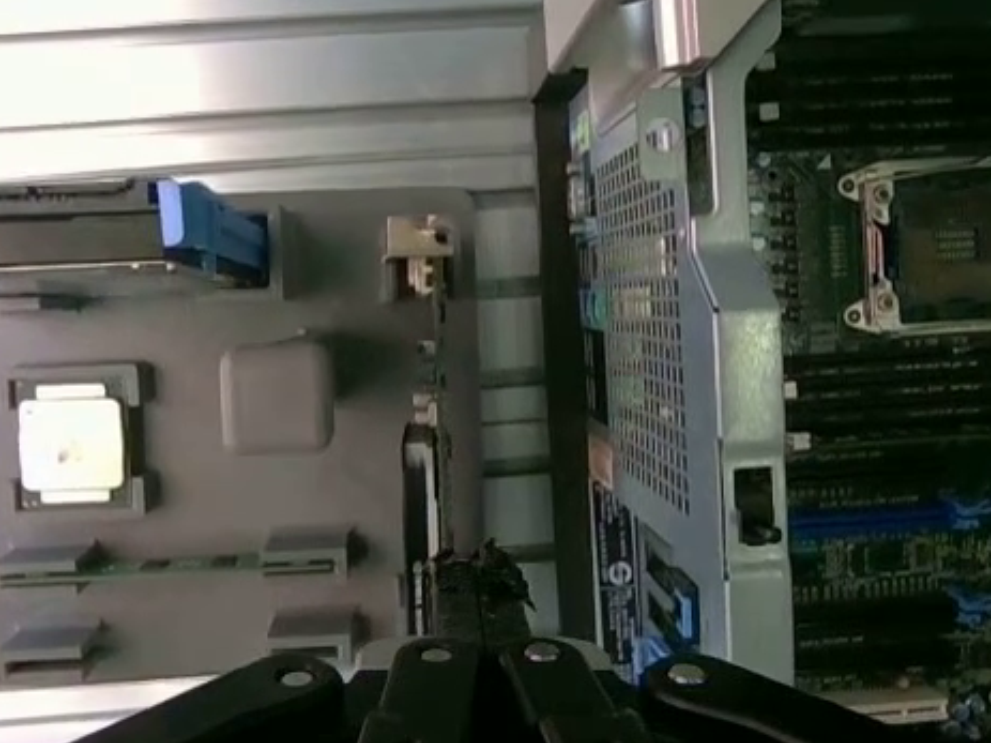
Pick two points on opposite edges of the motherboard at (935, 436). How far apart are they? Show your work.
Real size: about 29.4 cm
Opposite edges: (935, 35), (935, 722)
Apparent size = 722 - 35 = 687 px
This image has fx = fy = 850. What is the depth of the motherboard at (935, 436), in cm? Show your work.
Depth = focal length * real size / apparent size = 850 * 29.4 / 687 = 36.4 cm
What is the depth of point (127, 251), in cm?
21.4
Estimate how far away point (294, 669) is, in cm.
10.2
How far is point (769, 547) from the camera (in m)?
0.211
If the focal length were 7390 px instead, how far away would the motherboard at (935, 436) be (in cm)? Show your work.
Depth = focal length * real size / apparent size = 7390 * 29.4 / 687 = 316.3 cm
